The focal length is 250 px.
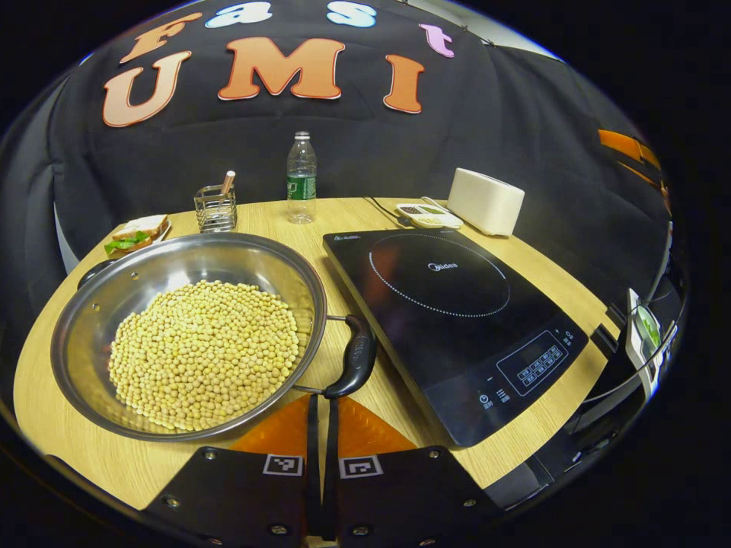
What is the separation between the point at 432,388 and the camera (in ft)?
0.55

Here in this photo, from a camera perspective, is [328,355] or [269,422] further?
[328,355]

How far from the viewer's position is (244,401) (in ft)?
0.50

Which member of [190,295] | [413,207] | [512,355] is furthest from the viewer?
[413,207]

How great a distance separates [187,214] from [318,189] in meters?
0.43

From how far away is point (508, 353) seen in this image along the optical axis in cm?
20.3

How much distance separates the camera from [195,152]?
513 millimetres

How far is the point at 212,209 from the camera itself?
1.312 feet

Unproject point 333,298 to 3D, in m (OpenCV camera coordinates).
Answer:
(-0.043, 0.037, 0.320)

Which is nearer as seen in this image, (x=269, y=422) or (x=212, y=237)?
(x=269, y=422)

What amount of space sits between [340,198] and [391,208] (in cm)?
21.5

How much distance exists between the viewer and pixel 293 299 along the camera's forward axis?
9.82 inches

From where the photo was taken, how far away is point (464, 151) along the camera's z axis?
84.5cm

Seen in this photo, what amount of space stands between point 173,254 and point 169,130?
23.13 inches

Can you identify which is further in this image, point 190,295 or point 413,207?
point 413,207

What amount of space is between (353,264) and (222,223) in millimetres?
320

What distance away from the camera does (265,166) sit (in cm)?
64.0

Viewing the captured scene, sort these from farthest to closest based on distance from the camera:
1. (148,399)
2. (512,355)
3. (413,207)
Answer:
1. (413,207)
2. (512,355)
3. (148,399)

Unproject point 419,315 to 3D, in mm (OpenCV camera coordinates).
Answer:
(55, 46, 238)

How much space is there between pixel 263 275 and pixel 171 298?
12.8 cm

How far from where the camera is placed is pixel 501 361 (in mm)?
194

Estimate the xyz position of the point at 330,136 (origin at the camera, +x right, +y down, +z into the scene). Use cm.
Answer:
(-8.9, -49.6, 65.4)

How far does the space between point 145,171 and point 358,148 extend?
0.72m
